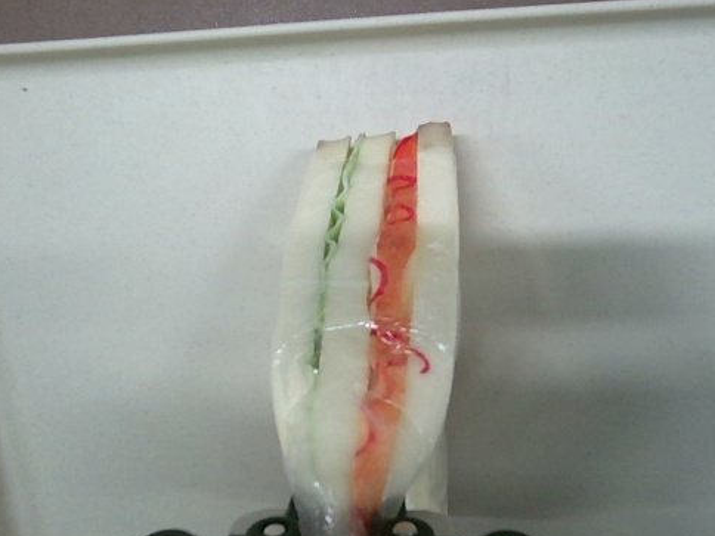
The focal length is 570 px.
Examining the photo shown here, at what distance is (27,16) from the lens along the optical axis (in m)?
0.223

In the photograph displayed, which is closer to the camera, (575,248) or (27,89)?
(575,248)

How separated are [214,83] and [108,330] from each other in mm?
109

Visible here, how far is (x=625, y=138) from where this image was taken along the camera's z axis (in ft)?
0.639

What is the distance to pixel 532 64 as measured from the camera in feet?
0.643

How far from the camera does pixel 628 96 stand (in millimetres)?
192

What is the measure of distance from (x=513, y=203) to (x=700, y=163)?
66 mm

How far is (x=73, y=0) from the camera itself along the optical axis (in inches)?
8.63

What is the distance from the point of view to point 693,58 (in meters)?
0.187

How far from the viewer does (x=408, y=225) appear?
0.546 ft

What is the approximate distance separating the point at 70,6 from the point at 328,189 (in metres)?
0.122

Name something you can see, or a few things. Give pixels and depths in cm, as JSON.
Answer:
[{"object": "sandwich", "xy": [368, 340], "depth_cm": 14.6}, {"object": "tray", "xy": [692, 310], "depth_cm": 20.2}]

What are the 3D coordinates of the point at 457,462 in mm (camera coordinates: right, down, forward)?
(41, 80, 228)

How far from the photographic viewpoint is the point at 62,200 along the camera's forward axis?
0.769 feet

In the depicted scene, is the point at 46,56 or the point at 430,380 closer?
the point at 430,380

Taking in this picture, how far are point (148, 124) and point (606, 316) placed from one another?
0.608 feet

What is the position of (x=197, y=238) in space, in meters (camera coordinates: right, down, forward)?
(-0.062, -0.011, 0.228)

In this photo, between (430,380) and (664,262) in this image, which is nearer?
(430,380)
